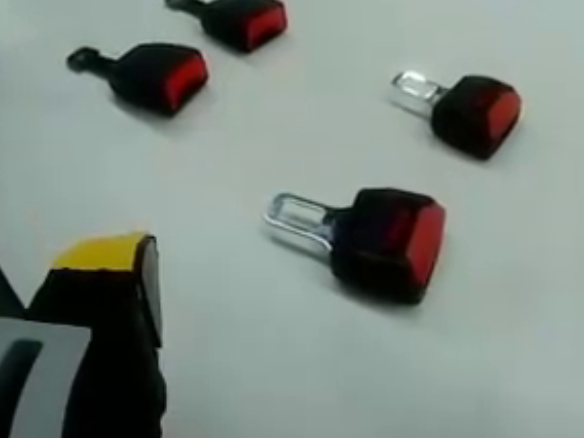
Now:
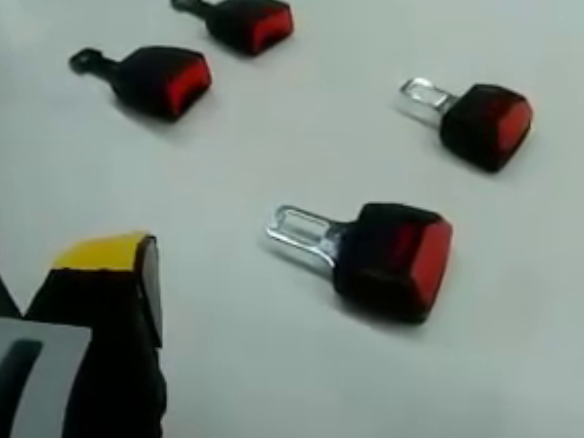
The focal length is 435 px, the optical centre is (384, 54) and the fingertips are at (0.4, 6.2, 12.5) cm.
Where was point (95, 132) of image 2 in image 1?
[92, 128]
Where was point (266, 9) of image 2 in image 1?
[260, 7]
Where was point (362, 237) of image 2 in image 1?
[358, 222]
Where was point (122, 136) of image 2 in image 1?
[119, 132]
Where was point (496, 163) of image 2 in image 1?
[487, 150]
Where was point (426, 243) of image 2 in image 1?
[420, 226]
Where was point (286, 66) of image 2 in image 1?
[281, 62]
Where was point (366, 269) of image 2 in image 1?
[362, 251]
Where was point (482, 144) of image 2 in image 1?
[472, 133]
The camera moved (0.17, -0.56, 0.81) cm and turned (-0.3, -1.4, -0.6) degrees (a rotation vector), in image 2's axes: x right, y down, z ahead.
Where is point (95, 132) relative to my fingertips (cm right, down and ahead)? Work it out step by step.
In image 1: (92, 128)
Lens distortion: too large to triangulate
Depth ≈ 25.6 cm
Right of the camera ≈ -20.5 cm
Down from the camera ≈ 5.6 cm
From the fingertips = (right, down, depth) − fingertips = (-20.5, 5.6, 25.6) − (0.4, 6.2, 12.5) = (-20.9, -0.6, 13.1) cm
Between the fingers? no
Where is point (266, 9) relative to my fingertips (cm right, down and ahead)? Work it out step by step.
In image 1: (260, 7)
Lens distortion: small
With the camera's turn undone = (260, 7) rotated by (0.3, 1.4, 0.6) degrees = (272, 4)
Disparity in x = 272 − 266 = 6 px, too small to triangulate
Depth ≈ 35.2 cm
Right of the camera ≈ -9.8 cm
Down from the camera ≈ -3.7 cm
From the fingertips = (right, down, depth) − fingertips = (-9.8, -3.7, 35.2) − (0.4, 6.2, 12.5) = (-10.2, -9.9, 22.7) cm
Between the fingers? no
